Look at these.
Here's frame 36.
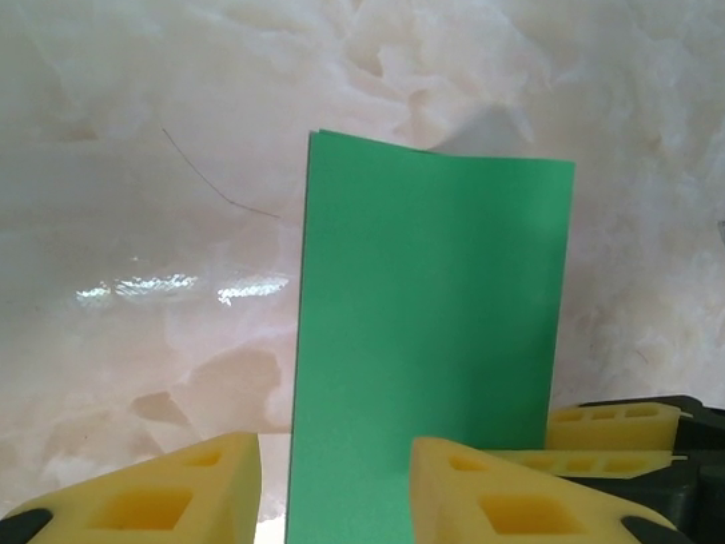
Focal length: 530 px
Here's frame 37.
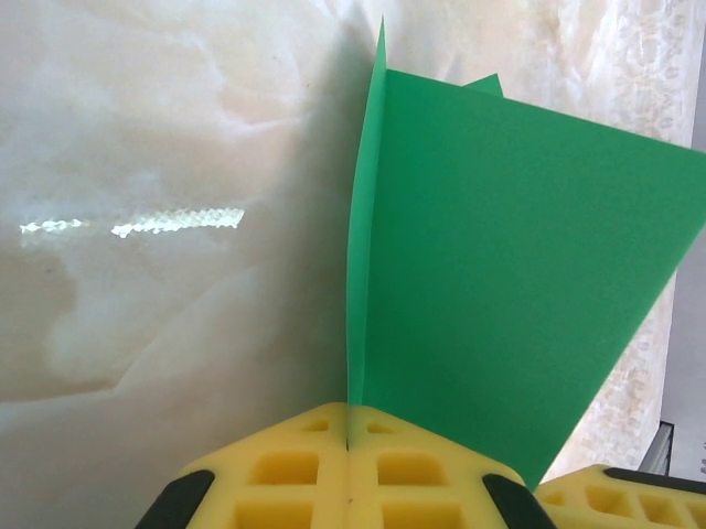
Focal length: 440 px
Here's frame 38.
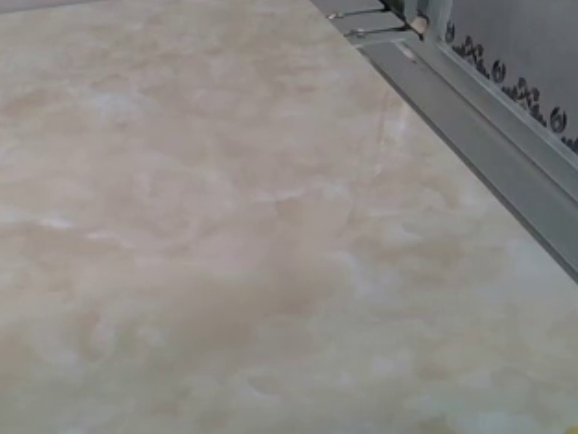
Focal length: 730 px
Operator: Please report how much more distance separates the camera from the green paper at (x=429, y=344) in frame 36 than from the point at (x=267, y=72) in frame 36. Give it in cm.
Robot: 2.3 centimeters
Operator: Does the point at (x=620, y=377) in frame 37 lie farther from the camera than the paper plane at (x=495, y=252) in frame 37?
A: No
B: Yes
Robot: B: Yes
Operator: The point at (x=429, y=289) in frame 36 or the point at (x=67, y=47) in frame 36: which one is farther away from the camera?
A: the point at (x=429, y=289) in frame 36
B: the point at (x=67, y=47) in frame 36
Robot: A: the point at (x=429, y=289) in frame 36
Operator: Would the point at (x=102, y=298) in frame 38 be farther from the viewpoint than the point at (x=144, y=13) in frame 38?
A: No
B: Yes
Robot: A: No
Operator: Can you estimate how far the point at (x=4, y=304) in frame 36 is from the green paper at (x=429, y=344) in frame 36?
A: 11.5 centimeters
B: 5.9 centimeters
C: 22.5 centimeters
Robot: A: 11.5 centimeters
